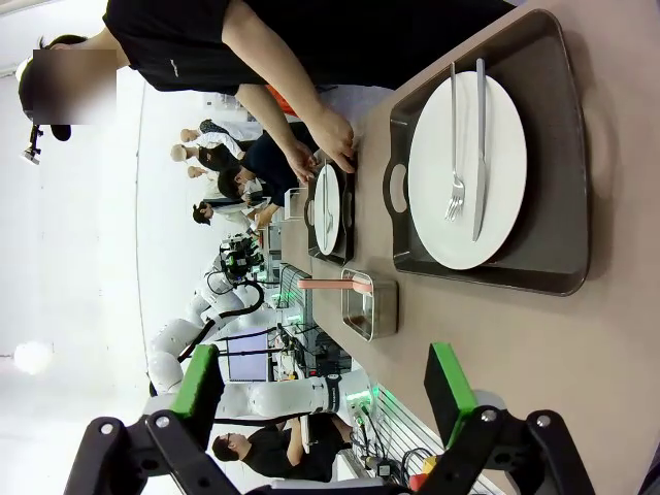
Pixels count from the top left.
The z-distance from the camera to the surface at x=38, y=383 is 138.9 in.
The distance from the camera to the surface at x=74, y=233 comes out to 145.3 in.
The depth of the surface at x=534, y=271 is 14.5 in.
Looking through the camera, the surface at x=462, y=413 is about 3.8 in away.
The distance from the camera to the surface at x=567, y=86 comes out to 11.8 in.
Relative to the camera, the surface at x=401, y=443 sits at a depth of 38.0 in.
